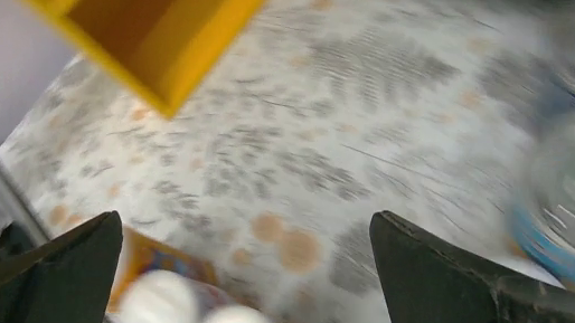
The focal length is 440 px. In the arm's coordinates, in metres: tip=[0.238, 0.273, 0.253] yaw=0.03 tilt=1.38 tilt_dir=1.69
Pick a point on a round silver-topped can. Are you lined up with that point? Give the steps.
Round silver-topped can: pixel (556, 216)
Where the gripper would land if lowered straight down: (386, 320)
Error right in the picture: about 0.114 m
Error up in the picture: about 0.031 m
Picture right, in the arm's axes = (cos(yaw), sin(yaw)) = (cos(0.03), sin(0.03)) = (1.000, 0.030)
Picture up, in the arm's axes = (-sin(yaw), cos(yaw)) = (-0.030, 1.000)
Move = error right * picture right + error up * picture up = 0.114 * (1.000, 0.030) + 0.031 * (-0.030, 1.000) = (0.113, 0.034) m
Goal = tip + move = (0.238, 0.273) + (0.113, 0.034) = (0.351, 0.307) m
Distance to move = sqrt(0.113^2 + 0.034^2) = 0.118 m
Lined up (within 0.02 m)? 0.118 >= 0.02, so no
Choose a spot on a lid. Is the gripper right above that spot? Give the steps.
Lid: pixel (159, 314)
Where the gripper would land if lowered straight down: (386, 320)
Error right in the picture: about -0.122 m
Error up in the picture: about -0.006 m
Picture right, in the arm's axes = (cos(yaw), sin(yaw)) = (cos(0.03), sin(0.03)) = (1.000, 0.030)
Picture up, in the arm's axes = (-sin(yaw), cos(yaw)) = (-0.030, 1.000)
Move = error right * picture right + error up * picture up = -0.122 * (1.000, 0.030) + (-0.006) * (-0.030, 1.000) = (-0.122, -0.010) m
Goal = tip + move = (0.238, 0.273) + (-0.122, -0.010) = (0.116, 0.263) m
Distance to move = sqrt((-0.122)^2 + (-0.010)^2) = 0.122 m
Lined up (within 0.02 m)? 0.122 >= 0.02, so no
